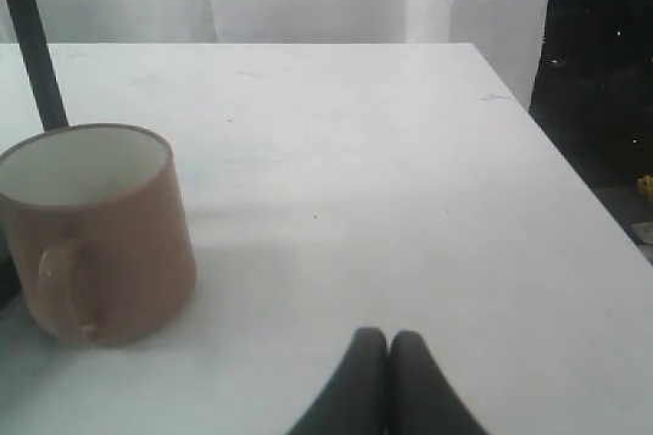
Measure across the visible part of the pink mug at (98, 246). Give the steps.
Actual span ≈ 12.2 cm
Edge pixels: (73, 127), (119, 345)
Apparent span = √((119 - 73)² + (345 - 127)²) = 223 px
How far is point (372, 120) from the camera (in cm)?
58.3
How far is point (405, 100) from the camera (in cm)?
62.5
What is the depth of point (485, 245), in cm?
42.6
